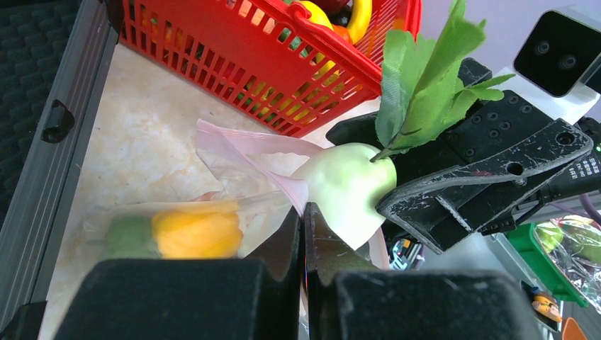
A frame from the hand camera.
Prompt: Compute the norm of the vector from the surface at column 109, row 27 to the yellow fruit @ column 195, row 234.
Response: Best guess: 208 mm.

Prompt: Need depth of the yellow fruit @ column 195, row 234 from the camera.
Response: Approximately 274 mm.

Prompt: Looking at this photo, what's the depth of the radish @ column 344, row 188?
Response: Depth: 146 mm.

Prompt: Work out how far the surface at column 366, row 148 is from the camera's viewpoint.
Response: 158 mm or so.

Prompt: Find the distance between the surface at column 93, row 289 and the camera.
Response: Roughly 31 mm from the viewpoint.

Prompt: The surface at column 422, row 218 or the surface at column 109, row 27, farther from camera?
Response: My answer is the surface at column 109, row 27.

Prompt: I want to know how far the surface at column 526, row 246 is from the camera.
Response: Somewhere near 754 mm.

Prompt: Give me the range from the camera to the surface at column 407, row 141.
Response: 160 mm, roughly.

